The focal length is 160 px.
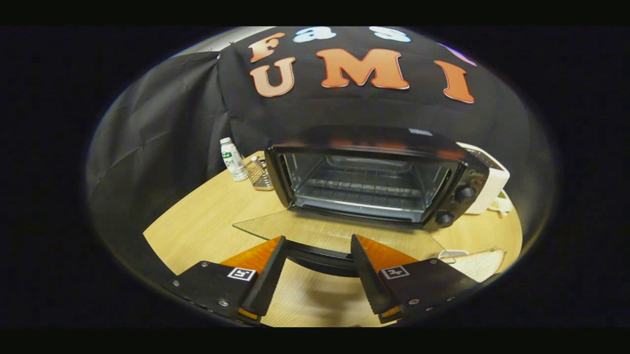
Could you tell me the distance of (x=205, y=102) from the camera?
2.414ft

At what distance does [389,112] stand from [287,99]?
53.4 centimetres

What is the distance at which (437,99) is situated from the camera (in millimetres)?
454

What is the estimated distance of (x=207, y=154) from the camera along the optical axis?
36.75 inches

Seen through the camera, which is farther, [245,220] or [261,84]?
[261,84]

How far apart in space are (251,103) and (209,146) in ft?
1.50

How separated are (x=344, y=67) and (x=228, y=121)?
87.3 cm

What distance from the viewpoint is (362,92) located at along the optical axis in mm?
594

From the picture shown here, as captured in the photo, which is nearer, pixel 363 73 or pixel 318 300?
pixel 318 300

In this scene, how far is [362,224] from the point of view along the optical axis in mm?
332

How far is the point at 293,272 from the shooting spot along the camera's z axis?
243mm

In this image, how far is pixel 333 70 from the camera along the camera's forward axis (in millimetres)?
558

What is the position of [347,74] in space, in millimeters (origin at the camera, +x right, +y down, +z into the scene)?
(125, -560, 553)

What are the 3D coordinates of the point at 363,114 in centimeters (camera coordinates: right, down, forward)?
(20.7, -36.8, 66.3)

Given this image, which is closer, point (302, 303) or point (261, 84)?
point (302, 303)

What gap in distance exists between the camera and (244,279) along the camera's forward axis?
0.217 ft

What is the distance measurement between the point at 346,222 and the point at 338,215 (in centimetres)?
3.1

